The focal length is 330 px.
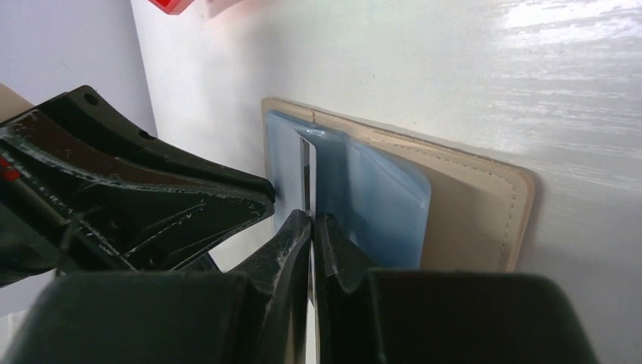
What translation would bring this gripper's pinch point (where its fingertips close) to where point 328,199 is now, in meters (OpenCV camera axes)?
(0.007, -0.009, 0.006)

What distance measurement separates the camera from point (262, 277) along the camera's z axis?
74mm

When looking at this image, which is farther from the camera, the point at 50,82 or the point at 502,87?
the point at 50,82

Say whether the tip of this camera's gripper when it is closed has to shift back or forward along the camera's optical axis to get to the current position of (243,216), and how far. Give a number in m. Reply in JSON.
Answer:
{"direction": "forward", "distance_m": 0.035}

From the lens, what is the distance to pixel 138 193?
6.36 inches

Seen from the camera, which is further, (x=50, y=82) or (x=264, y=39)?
(x=50, y=82)

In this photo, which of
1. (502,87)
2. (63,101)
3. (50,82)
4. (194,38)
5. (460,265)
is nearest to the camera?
(502,87)

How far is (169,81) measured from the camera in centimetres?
43.7

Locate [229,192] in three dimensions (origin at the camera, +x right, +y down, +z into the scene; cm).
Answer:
(-4.8, 0.6, 17.6)

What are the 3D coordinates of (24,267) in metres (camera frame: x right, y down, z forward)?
(-0.159, 0.047, 0.175)

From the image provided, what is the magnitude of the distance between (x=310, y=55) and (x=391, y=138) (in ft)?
0.21

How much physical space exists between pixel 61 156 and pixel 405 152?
0.15 m

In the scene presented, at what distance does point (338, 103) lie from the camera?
14.7 cm

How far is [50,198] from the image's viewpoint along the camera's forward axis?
0.482 ft

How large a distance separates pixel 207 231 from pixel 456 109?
5.67 inches

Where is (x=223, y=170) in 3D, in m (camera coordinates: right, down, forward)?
(-0.055, -0.006, 0.190)

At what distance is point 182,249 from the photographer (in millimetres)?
186

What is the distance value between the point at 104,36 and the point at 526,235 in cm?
74.6

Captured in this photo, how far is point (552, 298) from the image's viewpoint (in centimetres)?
3.2

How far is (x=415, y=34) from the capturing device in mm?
106

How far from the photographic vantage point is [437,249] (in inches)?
4.59

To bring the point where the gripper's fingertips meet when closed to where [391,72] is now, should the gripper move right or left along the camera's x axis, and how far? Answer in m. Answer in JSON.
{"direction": "right", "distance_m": 0.029}

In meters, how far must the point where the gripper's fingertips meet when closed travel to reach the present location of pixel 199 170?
0.08

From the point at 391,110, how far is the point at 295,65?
0.07m

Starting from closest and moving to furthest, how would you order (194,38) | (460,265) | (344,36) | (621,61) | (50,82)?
(621,61) → (460,265) → (344,36) → (194,38) → (50,82)

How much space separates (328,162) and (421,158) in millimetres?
49

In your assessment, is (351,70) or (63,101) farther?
(63,101)
